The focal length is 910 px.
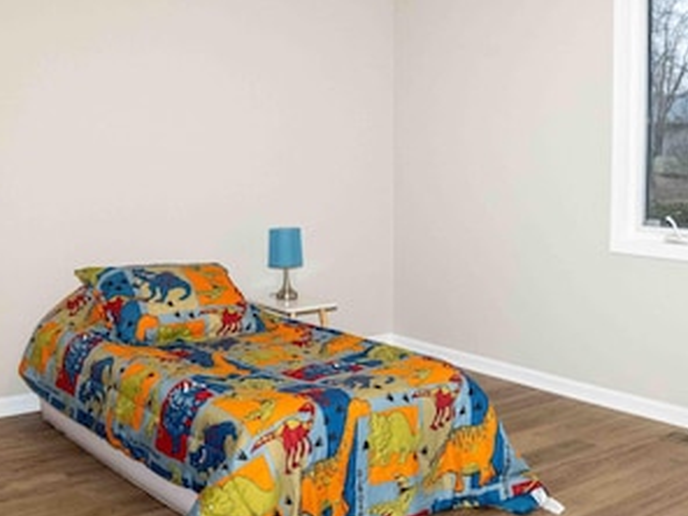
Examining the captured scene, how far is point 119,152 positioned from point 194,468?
7.20ft

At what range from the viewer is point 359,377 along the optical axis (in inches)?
134

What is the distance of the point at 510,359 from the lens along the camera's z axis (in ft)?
17.1

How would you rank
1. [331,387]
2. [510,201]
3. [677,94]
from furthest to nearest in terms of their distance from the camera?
[510,201] > [677,94] > [331,387]

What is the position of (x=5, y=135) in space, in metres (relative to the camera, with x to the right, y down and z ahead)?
(-1.62, -0.59, 4.38)

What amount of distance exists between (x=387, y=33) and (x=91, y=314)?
269 centimetres

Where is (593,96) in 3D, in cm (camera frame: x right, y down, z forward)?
(129, -83, 459)

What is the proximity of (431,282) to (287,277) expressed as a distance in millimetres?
1003

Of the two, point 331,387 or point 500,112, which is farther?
point 500,112

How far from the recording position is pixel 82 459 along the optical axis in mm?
3961

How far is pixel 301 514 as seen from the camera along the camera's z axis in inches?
115

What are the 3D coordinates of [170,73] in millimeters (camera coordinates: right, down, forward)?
(-933, -1000, 4860)

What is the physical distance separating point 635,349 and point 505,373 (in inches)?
34.7

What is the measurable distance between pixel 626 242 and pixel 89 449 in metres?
2.72

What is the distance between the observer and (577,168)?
186 inches

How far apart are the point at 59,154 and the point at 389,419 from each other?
92.5 inches

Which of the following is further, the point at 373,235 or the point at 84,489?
the point at 373,235

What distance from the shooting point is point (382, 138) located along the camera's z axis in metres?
5.80

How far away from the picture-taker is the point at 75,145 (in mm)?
4585

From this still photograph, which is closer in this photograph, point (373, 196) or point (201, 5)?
point (201, 5)

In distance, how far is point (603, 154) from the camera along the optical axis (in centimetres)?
458

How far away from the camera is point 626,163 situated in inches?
179

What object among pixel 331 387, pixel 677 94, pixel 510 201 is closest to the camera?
pixel 331 387
